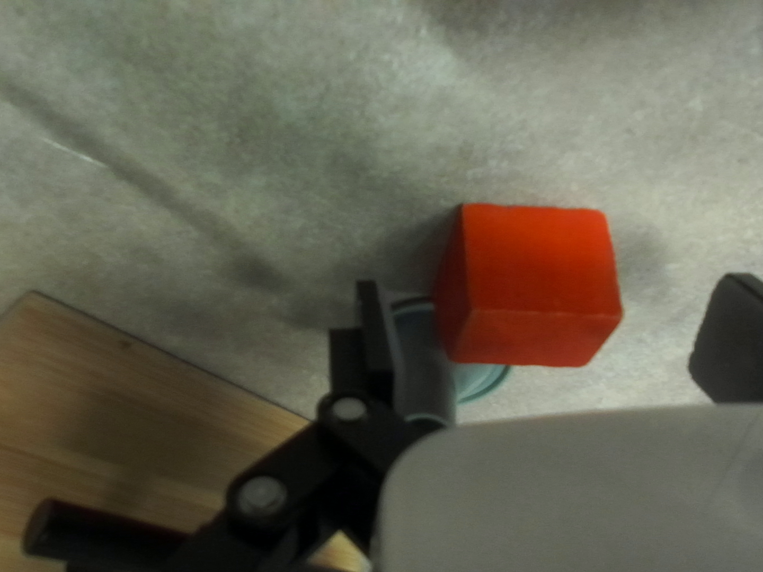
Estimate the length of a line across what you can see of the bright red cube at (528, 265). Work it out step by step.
True span ≈ 4.3 cm
Edge pixels: (524, 365), (531, 206)
Span in pixels = √((531 - 524)² + (365 - 206)²) = 159 px
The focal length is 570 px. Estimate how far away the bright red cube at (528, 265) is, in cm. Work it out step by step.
Depth = focal length · true span / span in pixels = 570 · 4.3 / 159 = 15.4 cm
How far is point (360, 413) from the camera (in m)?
0.107
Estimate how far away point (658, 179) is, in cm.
14.5
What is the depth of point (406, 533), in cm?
7.0
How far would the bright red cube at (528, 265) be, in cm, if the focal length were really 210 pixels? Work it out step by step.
Depth = focal length · true span / span in pixels = 210 · 4.3 / 159 = 5.7 cm
